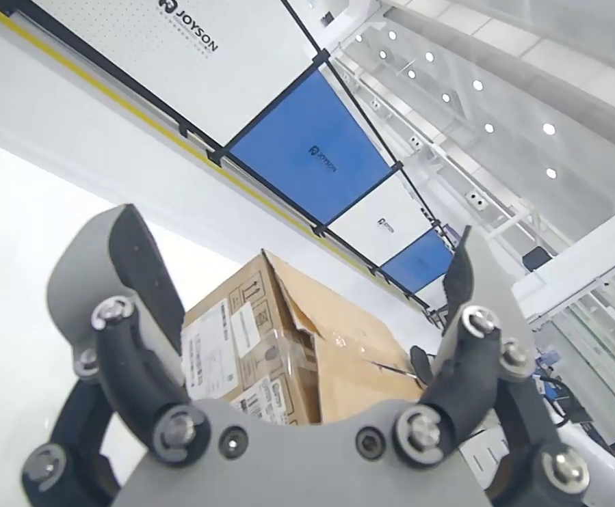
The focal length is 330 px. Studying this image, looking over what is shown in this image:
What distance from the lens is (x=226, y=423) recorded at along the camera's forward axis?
0.225 ft

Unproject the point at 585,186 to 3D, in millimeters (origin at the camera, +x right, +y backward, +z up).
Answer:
(5877, -6612, 1380)

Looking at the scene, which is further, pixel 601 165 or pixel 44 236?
pixel 601 165

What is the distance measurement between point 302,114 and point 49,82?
1.612 meters

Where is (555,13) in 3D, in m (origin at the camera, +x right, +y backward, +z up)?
(4.613, -5.279, 4.410)

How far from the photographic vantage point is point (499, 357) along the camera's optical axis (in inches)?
3.15

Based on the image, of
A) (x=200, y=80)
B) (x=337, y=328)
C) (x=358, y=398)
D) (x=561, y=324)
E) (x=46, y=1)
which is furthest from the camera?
(x=561, y=324)

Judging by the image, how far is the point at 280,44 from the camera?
201.5 centimetres

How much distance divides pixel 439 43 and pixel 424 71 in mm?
687

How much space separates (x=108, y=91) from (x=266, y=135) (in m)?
1.119

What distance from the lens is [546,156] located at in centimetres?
692.2

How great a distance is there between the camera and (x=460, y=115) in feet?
24.525

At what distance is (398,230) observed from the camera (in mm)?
3961

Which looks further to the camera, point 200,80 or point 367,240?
point 367,240

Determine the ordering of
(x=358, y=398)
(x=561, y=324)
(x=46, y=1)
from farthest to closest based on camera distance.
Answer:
(x=561, y=324) → (x=46, y=1) → (x=358, y=398)

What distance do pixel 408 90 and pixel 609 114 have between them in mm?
4112

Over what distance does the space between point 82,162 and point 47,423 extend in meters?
1.426

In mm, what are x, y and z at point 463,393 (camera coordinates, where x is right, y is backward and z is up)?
(32, -71, -29)

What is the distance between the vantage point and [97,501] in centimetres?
6.9

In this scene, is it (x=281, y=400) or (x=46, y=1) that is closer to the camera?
(x=281, y=400)

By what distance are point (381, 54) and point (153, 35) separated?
25.561 feet

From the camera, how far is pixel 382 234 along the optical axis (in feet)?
12.790

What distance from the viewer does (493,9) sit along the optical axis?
20.052ft
